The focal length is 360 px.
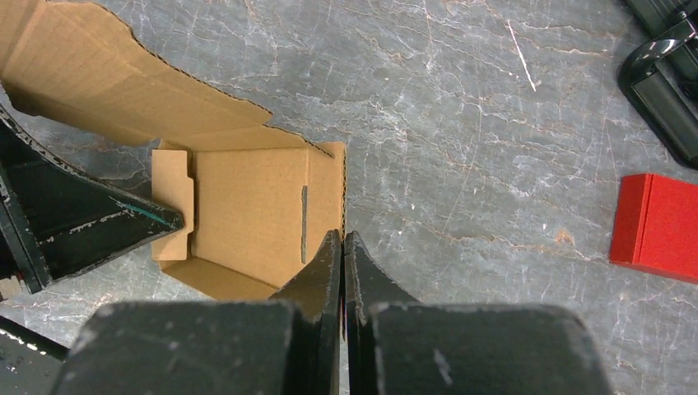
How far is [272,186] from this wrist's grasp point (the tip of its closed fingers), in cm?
6.4

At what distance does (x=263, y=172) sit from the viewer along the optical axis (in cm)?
19.8

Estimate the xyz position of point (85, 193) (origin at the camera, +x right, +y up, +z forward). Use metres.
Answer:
(-0.146, 0.003, 0.197)

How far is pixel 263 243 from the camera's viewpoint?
0.20 meters

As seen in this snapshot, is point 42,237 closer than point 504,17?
Yes

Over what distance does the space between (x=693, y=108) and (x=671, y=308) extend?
18.5 cm

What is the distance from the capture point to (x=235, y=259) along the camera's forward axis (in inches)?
8.76

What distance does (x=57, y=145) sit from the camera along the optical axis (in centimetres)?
25.6

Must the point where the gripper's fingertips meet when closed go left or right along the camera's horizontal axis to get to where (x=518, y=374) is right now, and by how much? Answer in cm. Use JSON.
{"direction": "right", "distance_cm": 1.6}

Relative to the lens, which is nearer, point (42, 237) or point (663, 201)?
point (42, 237)

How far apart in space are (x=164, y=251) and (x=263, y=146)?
0.375ft

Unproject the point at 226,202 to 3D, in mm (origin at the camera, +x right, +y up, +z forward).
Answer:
(-76, -2, 225)

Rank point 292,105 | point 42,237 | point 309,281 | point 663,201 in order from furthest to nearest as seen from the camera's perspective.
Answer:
point 663,201 → point 292,105 → point 42,237 → point 309,281

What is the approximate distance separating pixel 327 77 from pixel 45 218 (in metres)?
0.21

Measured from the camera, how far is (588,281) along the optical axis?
1.039 feet

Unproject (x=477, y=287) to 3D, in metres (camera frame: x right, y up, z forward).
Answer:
(0.111, -0.075, 0.300)

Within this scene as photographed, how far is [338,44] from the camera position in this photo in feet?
0.96

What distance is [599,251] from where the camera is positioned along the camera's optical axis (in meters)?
0.32

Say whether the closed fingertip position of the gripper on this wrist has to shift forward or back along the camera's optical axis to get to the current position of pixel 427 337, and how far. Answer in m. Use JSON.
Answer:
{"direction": "back", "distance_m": 0.118}

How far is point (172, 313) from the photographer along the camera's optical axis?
0.109 feet

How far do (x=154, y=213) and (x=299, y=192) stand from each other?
112mm

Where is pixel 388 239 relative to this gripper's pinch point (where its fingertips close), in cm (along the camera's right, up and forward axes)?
(3.6, -1.7, 14.1)

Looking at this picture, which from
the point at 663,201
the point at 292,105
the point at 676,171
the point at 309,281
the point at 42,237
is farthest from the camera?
the point at 676,171

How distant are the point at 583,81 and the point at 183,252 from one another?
0.37m

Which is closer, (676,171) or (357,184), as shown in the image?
(357,184)

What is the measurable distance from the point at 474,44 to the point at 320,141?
0.536 ft

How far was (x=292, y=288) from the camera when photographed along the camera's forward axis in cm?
8.6
